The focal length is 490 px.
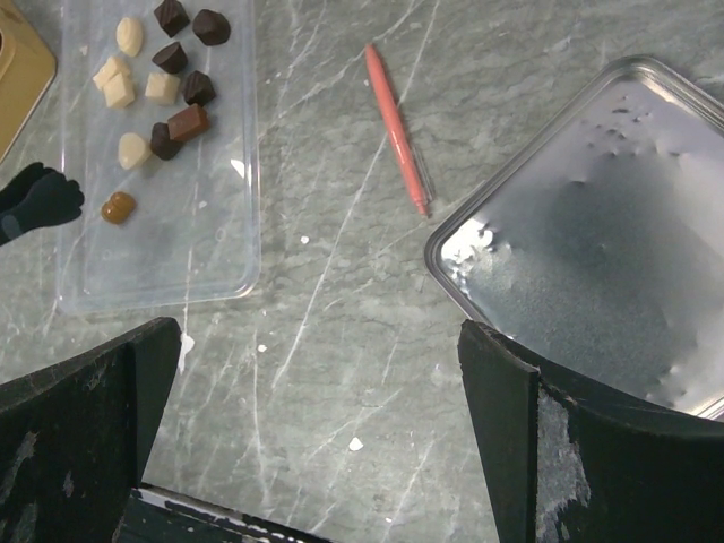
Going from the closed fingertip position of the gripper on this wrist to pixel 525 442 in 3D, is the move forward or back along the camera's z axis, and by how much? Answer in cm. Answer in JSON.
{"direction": "back", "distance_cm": 5.0}

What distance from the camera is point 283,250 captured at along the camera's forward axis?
39.7cm

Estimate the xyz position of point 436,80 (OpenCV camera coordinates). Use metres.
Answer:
(0.053, -0.139, 0.359)

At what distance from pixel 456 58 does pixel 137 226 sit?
1.066 ft

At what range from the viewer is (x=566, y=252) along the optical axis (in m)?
0.315

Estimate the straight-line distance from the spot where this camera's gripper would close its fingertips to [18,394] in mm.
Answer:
81

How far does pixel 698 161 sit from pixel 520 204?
0.100 m

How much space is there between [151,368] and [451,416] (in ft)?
0.818

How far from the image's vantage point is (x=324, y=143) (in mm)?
391

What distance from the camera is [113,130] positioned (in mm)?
489

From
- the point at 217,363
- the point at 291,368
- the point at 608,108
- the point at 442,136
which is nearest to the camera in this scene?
the point at 608,108

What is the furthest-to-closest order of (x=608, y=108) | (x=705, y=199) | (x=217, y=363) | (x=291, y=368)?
(x=217, y=363) → (x=291, y=368) → (x=608, y=108) → (x=705, y=199)

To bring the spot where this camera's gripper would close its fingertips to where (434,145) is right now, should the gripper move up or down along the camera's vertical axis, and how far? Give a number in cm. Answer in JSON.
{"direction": "up", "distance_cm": 10.9}

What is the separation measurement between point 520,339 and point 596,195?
4.01 inches

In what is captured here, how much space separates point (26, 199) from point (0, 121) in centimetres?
25.8

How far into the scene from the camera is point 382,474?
34.9 cm

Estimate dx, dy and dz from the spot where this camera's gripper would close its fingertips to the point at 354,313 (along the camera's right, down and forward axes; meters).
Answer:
(0.007, 0.014, 0.219)

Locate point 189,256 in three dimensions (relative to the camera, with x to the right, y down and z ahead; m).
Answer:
(-0.156, -0.014, 0.435)

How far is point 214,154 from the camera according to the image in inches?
17.07

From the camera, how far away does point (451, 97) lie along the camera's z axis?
13.90 inches

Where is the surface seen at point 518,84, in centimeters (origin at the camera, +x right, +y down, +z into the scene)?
(10.6, -12.7, 33.6)

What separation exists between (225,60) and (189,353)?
0.873 ft

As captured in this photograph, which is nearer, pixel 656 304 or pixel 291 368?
pixel 656 304

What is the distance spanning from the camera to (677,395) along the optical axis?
0.937 ft

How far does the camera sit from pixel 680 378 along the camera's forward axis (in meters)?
0.286

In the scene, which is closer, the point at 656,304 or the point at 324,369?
the point at 656,304

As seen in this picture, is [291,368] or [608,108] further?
[291,368]
